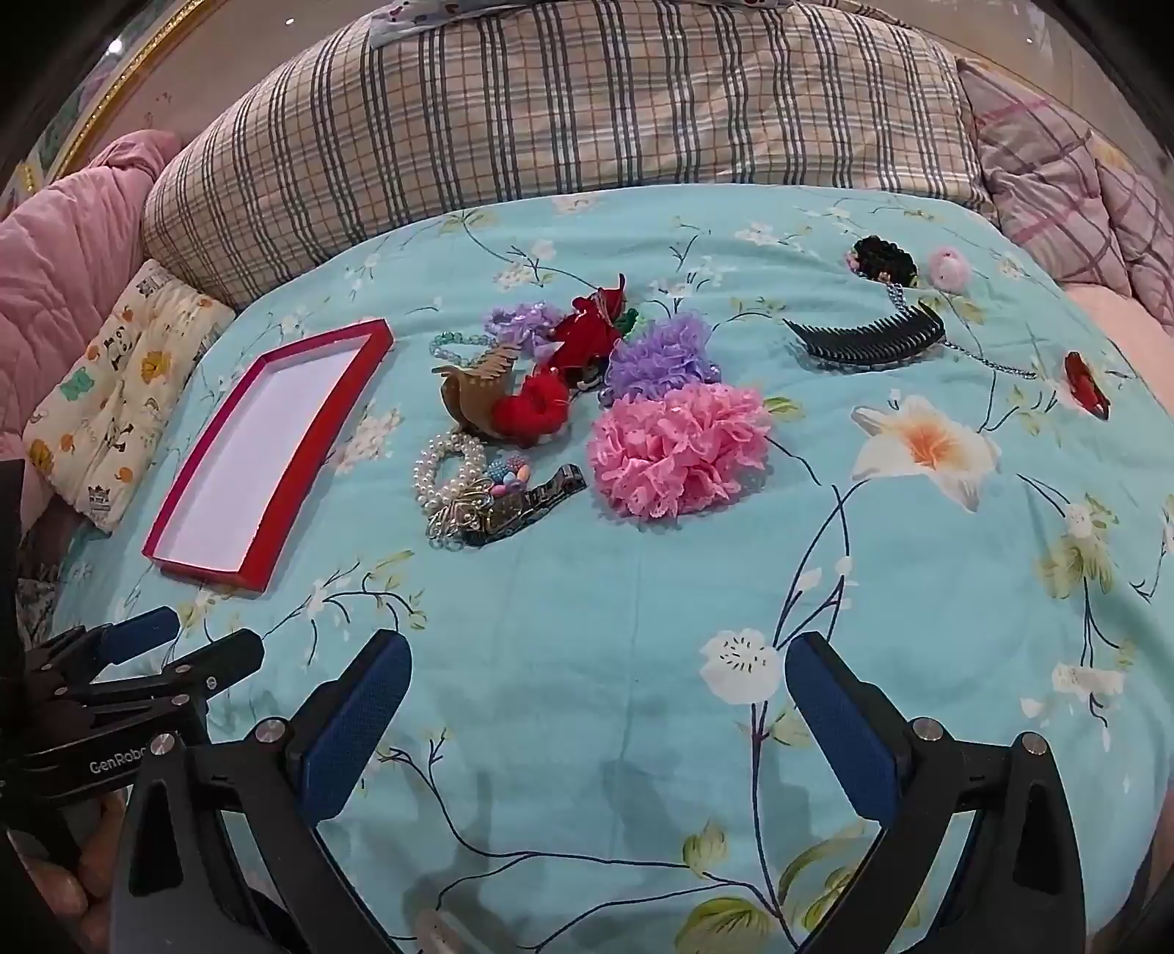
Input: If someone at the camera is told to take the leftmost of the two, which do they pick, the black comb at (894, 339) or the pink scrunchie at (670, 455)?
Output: the pink scrunchie
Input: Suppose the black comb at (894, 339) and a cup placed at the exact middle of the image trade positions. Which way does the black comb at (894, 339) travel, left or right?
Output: left
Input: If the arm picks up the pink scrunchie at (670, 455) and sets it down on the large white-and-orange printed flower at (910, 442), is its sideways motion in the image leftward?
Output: no
